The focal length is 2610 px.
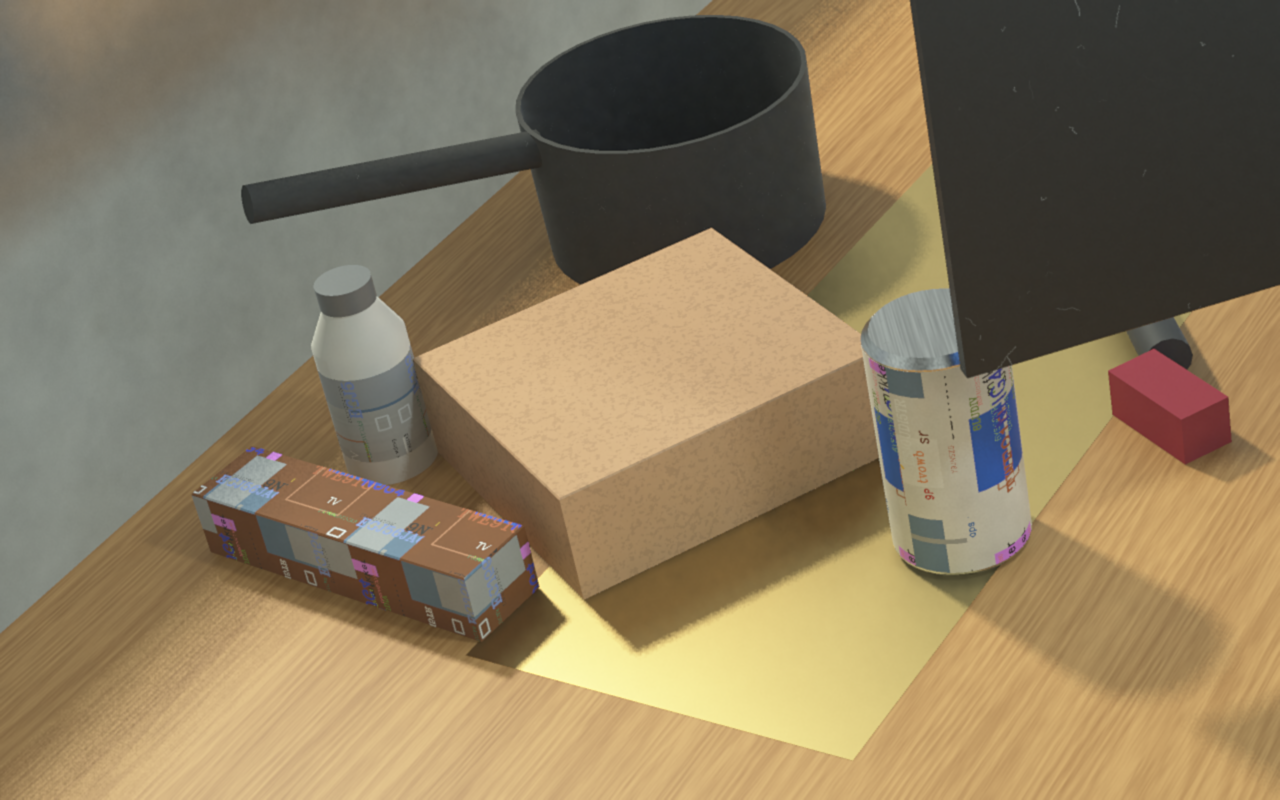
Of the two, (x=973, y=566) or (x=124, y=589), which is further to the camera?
(x=124, y=589)

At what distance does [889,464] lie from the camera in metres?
1.198

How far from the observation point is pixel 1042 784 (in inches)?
42.91

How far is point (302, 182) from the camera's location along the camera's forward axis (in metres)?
1.419

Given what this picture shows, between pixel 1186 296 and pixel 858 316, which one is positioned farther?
pixel 858 316

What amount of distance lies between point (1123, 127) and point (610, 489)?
305 mm

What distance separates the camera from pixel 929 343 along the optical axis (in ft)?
3.812

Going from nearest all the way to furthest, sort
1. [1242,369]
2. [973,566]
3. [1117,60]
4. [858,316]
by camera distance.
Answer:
1. [1117,60]
2. [973,566]
3. [1242,369]
4. [858,316]

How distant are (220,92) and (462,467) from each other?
16.65 inches

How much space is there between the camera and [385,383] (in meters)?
1.341

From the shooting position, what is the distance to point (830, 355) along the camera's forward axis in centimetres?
128.4

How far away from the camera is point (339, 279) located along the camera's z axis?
1334 millimetres

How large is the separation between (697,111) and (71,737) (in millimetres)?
578

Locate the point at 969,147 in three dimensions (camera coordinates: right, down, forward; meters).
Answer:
(0.135, -0.104, 1.071)

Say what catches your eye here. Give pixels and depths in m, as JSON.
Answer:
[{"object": "pot", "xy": [628, 110], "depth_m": 1.591}, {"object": "box", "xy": [368, 541], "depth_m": 1.261}]

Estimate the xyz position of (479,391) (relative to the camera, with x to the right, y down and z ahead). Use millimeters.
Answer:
(-81, -4, 1315)

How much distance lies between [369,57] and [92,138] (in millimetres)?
267

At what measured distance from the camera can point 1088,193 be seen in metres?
1.097
